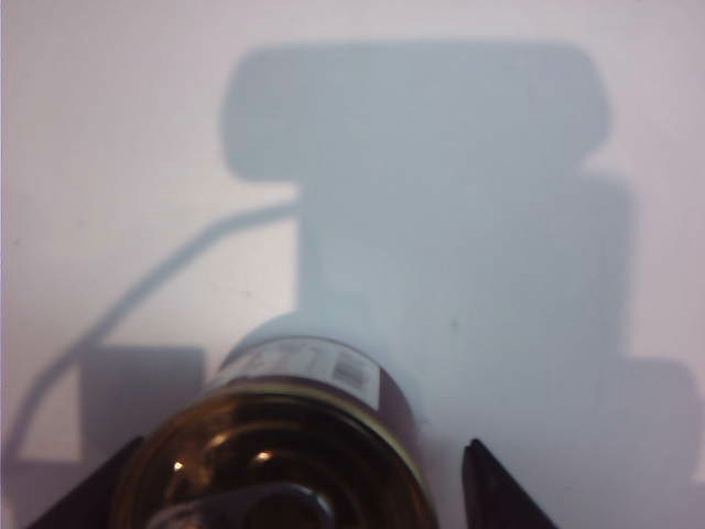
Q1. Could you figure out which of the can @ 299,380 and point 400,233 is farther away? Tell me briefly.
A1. Point 400,233.

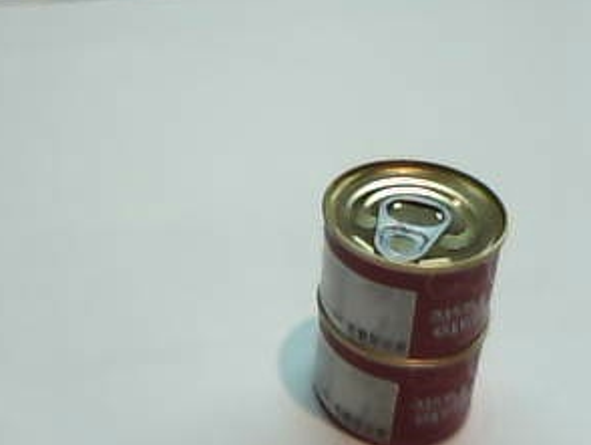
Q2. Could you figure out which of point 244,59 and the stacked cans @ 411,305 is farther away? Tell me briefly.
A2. Point 244,59.

